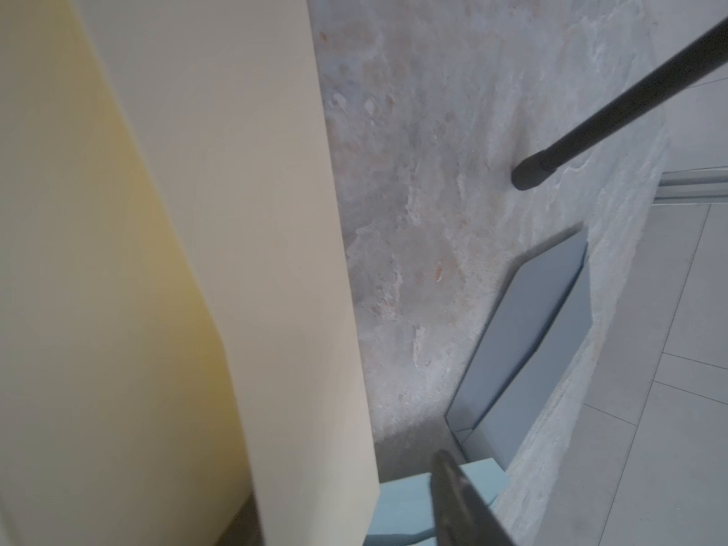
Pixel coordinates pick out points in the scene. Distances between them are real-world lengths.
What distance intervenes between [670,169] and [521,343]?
0.361 metres

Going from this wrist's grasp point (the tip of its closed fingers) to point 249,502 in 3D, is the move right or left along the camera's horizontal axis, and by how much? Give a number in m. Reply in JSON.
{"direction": "left", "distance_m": 0.026}

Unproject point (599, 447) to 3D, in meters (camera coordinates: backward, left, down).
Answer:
(-0.389, -0.305, 0.212)

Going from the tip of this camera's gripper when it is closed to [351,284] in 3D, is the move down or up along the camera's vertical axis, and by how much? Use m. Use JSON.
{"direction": "up", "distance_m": 0.050}

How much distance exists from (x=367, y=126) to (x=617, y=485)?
487 mm

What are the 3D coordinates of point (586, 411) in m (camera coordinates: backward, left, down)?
(-0.409, -0.302, 0.176)

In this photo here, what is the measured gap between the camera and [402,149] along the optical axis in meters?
0.163

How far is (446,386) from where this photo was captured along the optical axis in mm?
212

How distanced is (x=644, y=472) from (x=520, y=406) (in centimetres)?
23.0

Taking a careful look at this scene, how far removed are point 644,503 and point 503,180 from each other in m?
0.404

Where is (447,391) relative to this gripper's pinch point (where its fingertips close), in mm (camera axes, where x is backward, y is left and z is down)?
(-121, -59, 24)

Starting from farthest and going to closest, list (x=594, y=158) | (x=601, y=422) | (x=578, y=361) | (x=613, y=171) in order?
(x=601, y=422) → (x=578, y=361) → (x=613, y=171) → (x=594, y=158)

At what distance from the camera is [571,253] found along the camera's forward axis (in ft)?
0.962

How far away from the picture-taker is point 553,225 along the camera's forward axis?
27.0 cm

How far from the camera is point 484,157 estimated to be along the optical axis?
20.3 cm

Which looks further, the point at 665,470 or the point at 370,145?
the point at 665,470

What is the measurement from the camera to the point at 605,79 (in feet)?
0.954

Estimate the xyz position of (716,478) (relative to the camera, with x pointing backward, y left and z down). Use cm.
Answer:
(-31.4, -36.9, 20.0)

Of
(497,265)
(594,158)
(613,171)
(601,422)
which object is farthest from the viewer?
(601,422)

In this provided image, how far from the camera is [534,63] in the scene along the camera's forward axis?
0.725ft

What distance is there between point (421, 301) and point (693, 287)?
405 mm

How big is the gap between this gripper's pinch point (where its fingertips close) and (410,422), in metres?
0.112

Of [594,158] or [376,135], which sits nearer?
[376,135]

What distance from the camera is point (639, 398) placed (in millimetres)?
376

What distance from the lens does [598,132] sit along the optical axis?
166 millimetres

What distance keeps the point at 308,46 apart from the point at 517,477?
0.380 m

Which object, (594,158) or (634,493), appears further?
(634,493)
